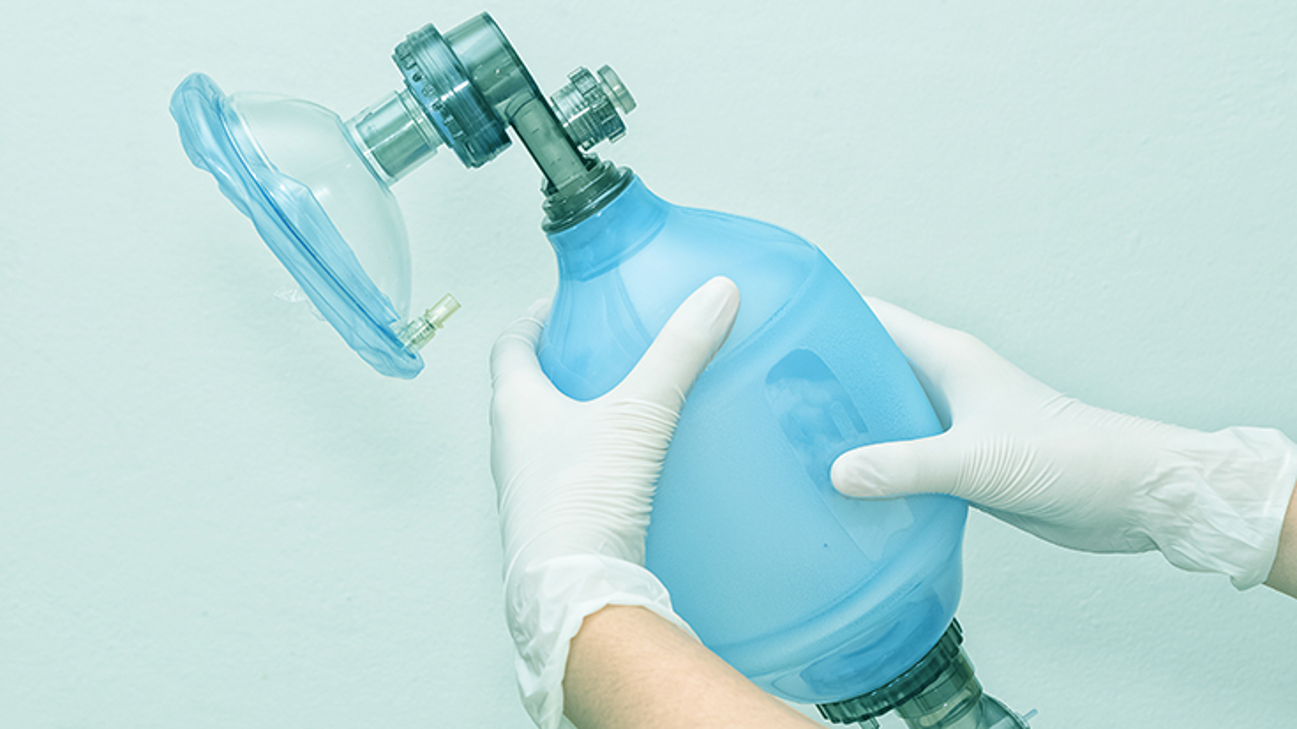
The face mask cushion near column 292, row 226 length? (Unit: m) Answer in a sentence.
Tip to tip, the face mask cushion near column 292, row 226 measures about 0.137 m.

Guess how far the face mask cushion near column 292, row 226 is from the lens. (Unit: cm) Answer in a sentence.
The range from the camera to the face mask cushion near column 292, row 226 is 44.9 cm.

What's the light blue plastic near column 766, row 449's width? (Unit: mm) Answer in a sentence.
The real width of the light blue plastic near column 766, row 449 is roughly 115 mm.

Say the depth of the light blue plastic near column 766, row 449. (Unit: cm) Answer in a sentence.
The light blue plastic near column 766, row 449 is at a depth of 46.7 cm.

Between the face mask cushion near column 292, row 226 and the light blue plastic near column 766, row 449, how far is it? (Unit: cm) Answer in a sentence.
distance from the light blue plastic near column 766, row 449 to the face mask cushion near column 292, row 226 is roughly 19.4 cm

